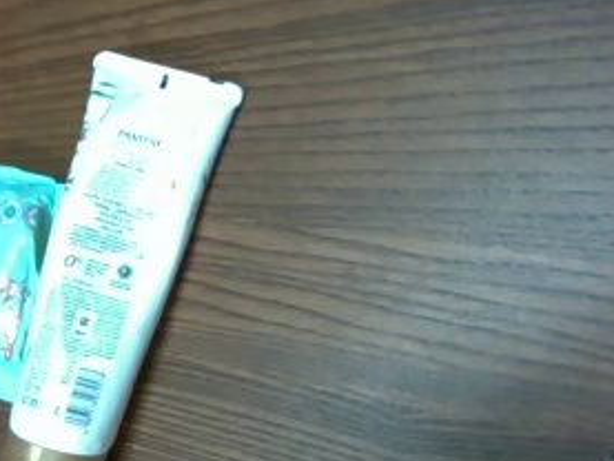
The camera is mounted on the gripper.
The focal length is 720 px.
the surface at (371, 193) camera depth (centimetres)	33.3
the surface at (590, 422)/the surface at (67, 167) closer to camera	surface at (590, 422)
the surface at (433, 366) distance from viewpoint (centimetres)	31.5
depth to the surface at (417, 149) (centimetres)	32.9
